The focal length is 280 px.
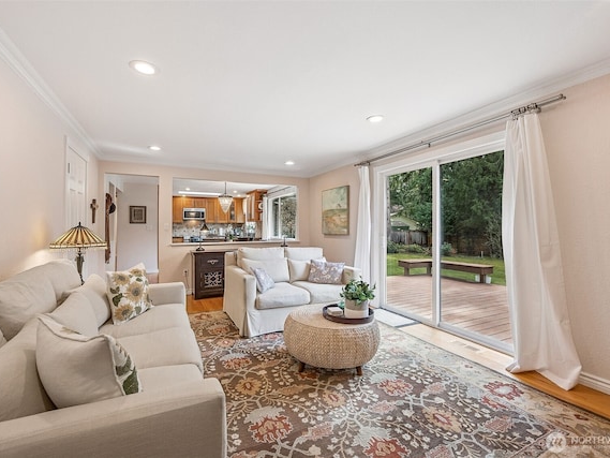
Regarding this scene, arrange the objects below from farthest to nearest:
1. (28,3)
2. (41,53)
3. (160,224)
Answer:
(160,224), (41,53), (28,3)

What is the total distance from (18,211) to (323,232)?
13.7ft

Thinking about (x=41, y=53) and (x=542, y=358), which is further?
(x=542, y=358)

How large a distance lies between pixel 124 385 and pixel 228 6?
1815 millimetres

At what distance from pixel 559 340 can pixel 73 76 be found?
14.0ft

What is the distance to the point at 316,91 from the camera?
2418mm

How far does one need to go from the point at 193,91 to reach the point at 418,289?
11.6 ft

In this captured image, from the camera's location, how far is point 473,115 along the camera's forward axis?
288 centimetres

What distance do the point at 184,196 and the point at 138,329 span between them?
6.32 metres

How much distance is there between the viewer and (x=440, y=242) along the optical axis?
11.4 ft

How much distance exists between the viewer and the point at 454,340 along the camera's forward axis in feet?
10.1

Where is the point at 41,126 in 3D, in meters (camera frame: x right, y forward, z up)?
(-2.22, 2.36, 0.87)

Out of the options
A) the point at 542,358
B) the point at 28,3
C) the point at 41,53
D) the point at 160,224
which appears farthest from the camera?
the point at 160,224

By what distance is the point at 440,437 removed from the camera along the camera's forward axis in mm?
1670

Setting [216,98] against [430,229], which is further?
[430,229]

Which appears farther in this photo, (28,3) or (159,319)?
(159,319)

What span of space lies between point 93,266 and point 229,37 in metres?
3.89

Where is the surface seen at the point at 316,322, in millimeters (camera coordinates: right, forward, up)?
(98, 2380, -782)

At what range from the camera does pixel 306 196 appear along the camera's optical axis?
19.5ft

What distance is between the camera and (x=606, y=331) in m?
2.11

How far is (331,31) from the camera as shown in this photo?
5.55 ft

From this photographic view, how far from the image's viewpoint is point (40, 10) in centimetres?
151

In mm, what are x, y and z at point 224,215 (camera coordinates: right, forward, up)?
(-2361, 8289, 409)
